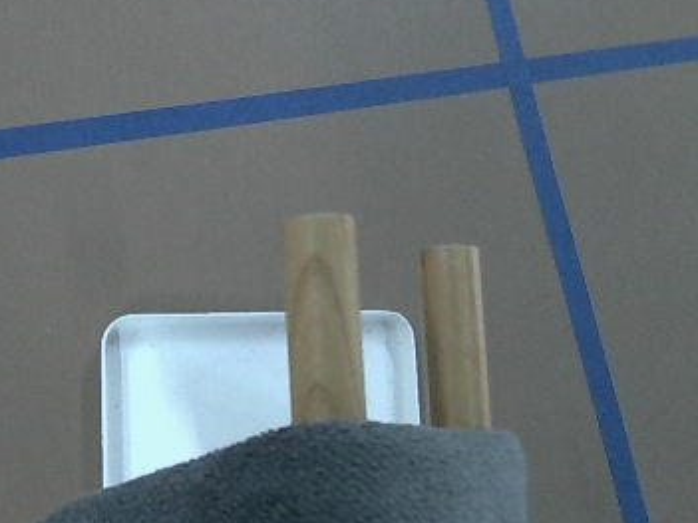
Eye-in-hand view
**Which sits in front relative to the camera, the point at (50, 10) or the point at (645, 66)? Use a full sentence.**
Of the two, the point at (50, 10) and the point at (645, 66), the one nearest the camera is the point at (50, 10).

